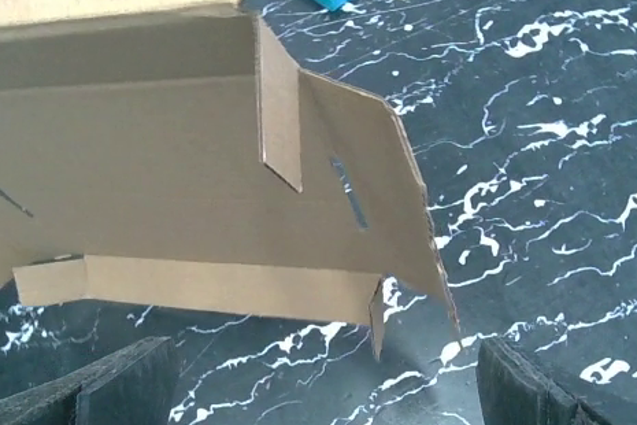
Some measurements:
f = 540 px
**Question:** Which side edge of the image, right or left, would the box near (x=123, y=143) reach first if pushed sideways along the shortest route out?
**Answer:** left

**Question:** Moving sideways, through which edge could the box near (x=123, y=143) leave the frame after the shorter trip: left or right?
**Answer:** left

